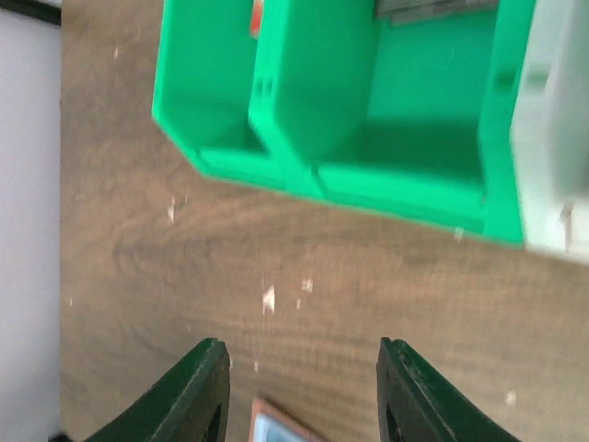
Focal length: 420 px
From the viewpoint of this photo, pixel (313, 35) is 0.214 meters away.
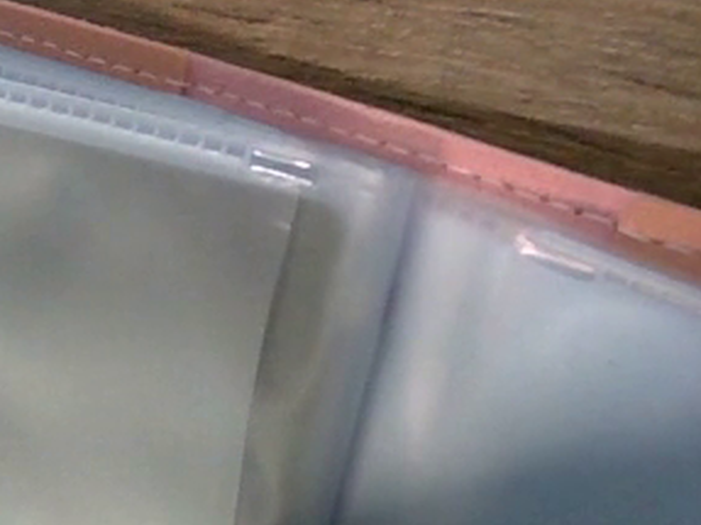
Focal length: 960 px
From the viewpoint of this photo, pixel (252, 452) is 0.086 meters away.
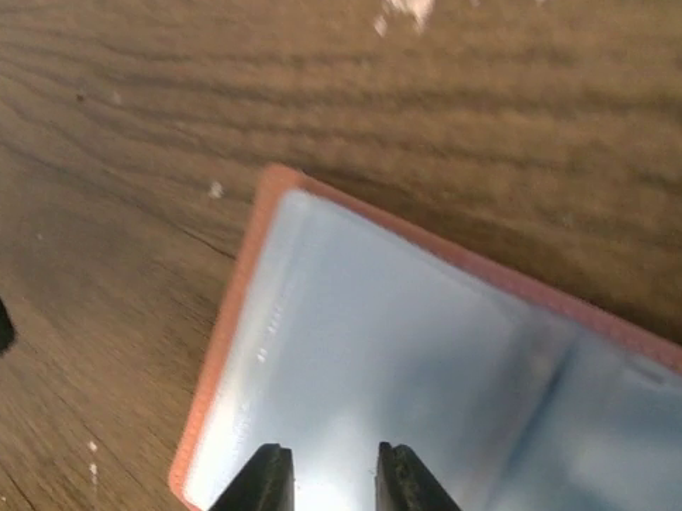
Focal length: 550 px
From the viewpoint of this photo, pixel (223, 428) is 0.145 meters away.
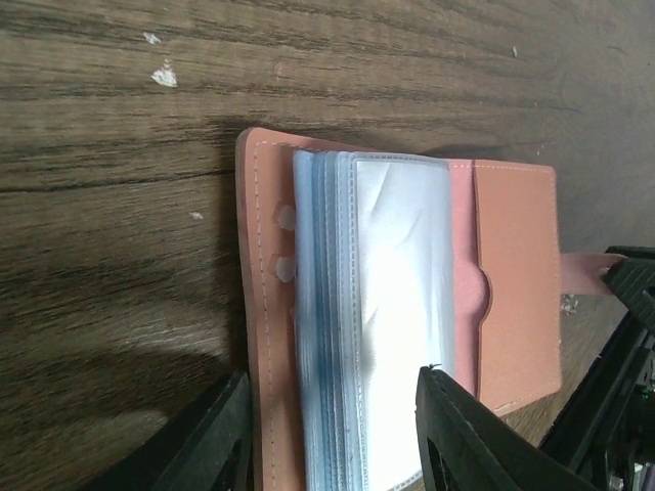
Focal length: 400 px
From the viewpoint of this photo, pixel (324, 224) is 0.097 meters away.
